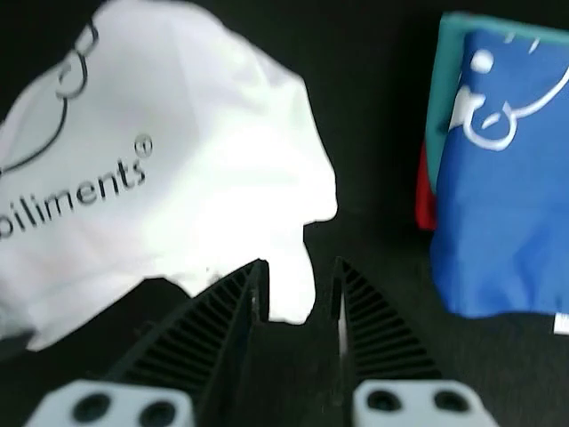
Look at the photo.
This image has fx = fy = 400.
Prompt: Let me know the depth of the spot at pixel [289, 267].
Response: ~0.277 metres

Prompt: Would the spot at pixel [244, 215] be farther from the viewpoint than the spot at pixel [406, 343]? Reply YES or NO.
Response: YES

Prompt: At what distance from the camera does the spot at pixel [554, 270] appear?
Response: ~0.230 metres

